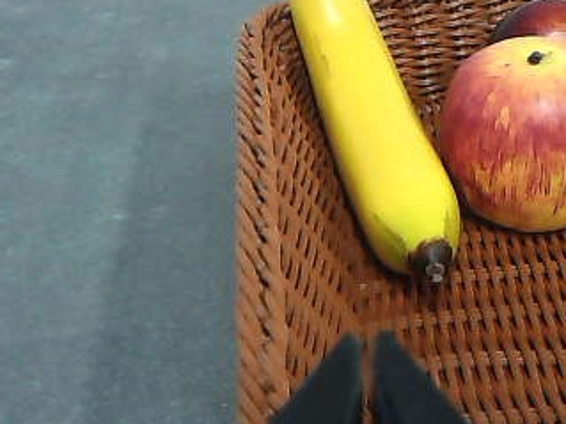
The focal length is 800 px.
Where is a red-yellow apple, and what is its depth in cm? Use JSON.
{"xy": [529, 132], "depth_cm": 28.7}
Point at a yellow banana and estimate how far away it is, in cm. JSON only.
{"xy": [400, 190], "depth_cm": 28.1}
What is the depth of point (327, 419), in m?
0.094
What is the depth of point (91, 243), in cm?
34.6
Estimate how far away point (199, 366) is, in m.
0.284
